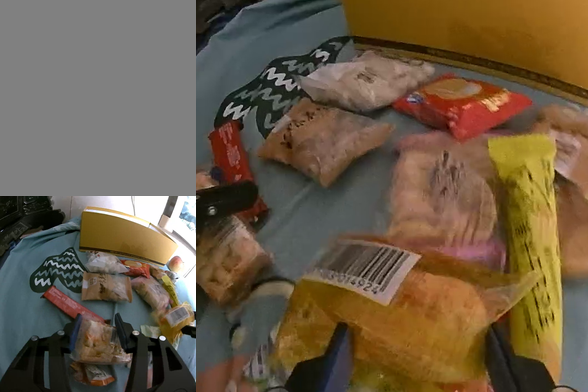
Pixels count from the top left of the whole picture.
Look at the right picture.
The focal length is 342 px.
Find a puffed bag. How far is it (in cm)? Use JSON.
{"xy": [227, 255], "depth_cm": 18.0}
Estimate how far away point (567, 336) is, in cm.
16.7
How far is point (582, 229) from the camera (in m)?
0.168
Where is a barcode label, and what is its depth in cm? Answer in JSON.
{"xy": [374, 269], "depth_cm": 12.1}
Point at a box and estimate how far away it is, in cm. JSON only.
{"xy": [531, 23], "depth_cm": 19.7}
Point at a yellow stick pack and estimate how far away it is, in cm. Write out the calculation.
Pixel: (529, 239)
Endpoints: (505, 262), (560, 257)
Size in pixels = √((560 - 505)² + (262 - 257)²) = 55 px
True size ≈ 2.6 cm
Depth = focal length · true size / size in pixels = 342 · 2.6 / 55 = 16.2 cm
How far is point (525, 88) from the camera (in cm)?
25.1
